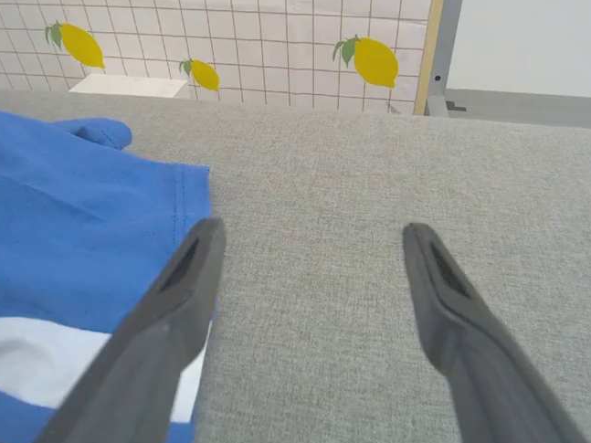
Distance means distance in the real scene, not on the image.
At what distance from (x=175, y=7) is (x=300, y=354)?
797mm

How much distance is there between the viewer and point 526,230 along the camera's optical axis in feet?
0.775

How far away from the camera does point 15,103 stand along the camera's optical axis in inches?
14.81

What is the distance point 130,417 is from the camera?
0.215ft

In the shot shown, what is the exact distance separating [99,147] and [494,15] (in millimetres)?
887

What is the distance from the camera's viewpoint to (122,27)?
2.803ft

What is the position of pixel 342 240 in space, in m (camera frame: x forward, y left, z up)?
(0.231, -0.024, -0.010)

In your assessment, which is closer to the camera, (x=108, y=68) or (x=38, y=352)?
(x=38, y=352)

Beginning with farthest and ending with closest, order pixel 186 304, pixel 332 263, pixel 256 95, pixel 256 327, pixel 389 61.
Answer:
pixel 256 95
pixel 389 61
pixel 332 263
pixel 256 327
pixel 186 304

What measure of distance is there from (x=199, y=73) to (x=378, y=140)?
0.668 metres

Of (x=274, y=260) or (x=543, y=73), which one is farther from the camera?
(x=543, y=73)

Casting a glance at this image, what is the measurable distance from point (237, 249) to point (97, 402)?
16.5 centimetres

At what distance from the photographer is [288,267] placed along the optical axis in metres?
0.218

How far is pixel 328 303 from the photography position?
202mm

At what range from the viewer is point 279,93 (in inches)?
34.71

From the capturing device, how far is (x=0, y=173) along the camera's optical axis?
0.201 m

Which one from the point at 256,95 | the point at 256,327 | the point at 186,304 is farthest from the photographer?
the point at 256,95

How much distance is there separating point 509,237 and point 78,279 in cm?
20.4

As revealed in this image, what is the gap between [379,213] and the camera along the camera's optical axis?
247 millimetres

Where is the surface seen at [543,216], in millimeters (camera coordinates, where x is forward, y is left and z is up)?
(246, -135, 3)

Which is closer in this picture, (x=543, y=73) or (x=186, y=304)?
(x=186, y=304)

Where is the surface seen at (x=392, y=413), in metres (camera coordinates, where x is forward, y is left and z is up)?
(0.166, -0.035, -0.068)

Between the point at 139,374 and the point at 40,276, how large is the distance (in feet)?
0.436
